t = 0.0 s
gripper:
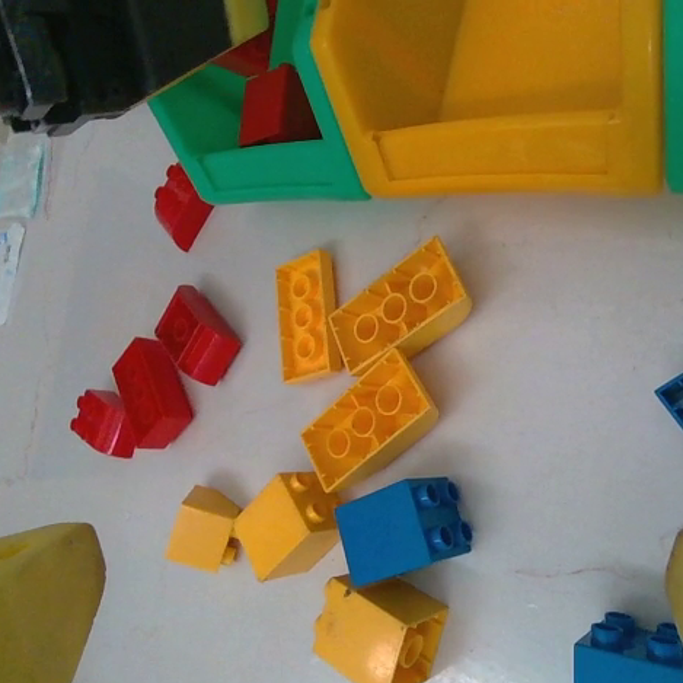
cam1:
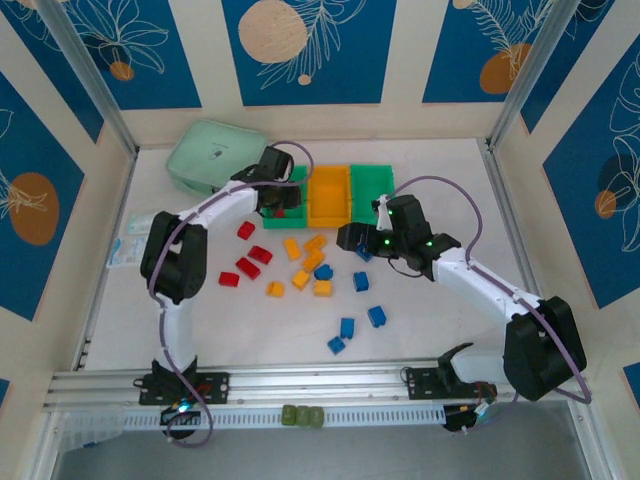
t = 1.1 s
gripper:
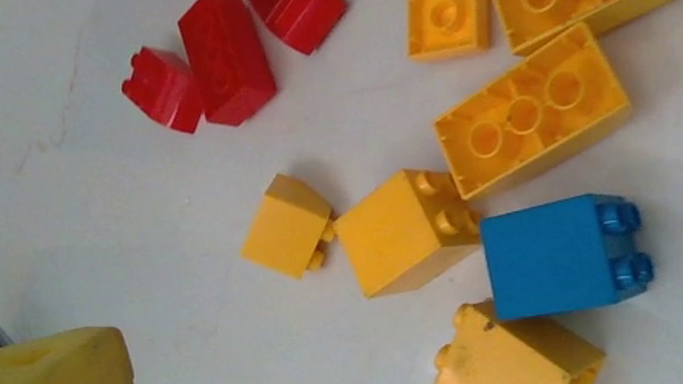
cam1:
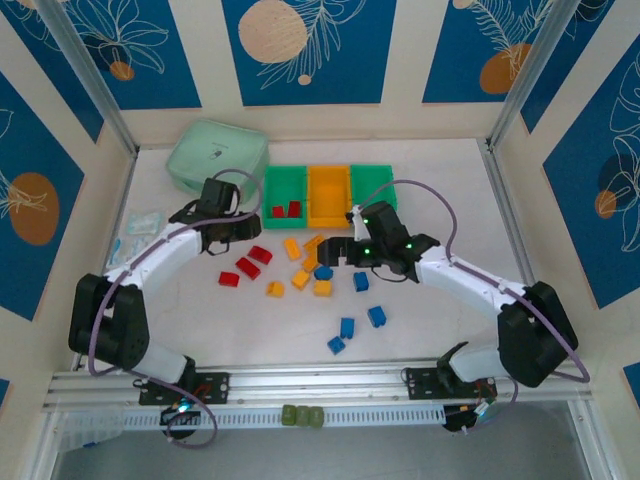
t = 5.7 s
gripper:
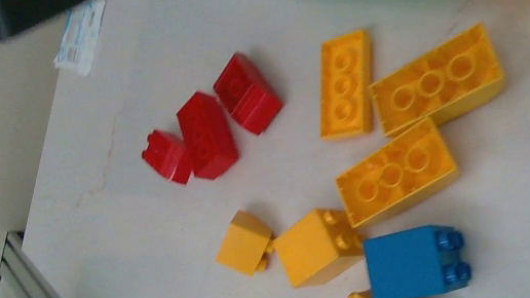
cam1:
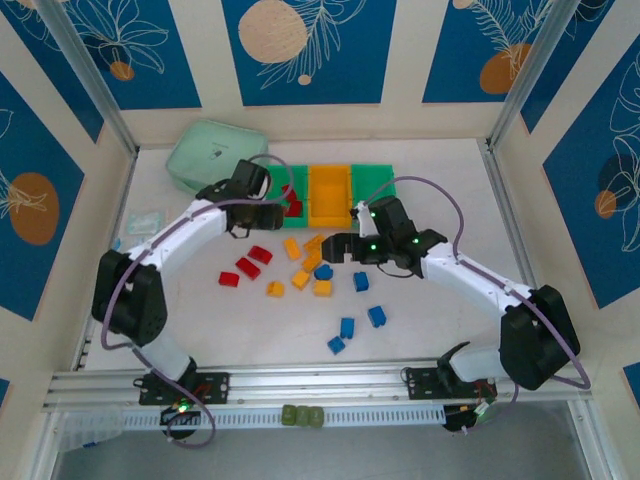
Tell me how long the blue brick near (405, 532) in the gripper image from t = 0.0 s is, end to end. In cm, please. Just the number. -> 4.8
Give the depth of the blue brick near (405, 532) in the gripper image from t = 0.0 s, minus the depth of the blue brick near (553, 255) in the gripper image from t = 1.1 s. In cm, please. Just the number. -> 3.5
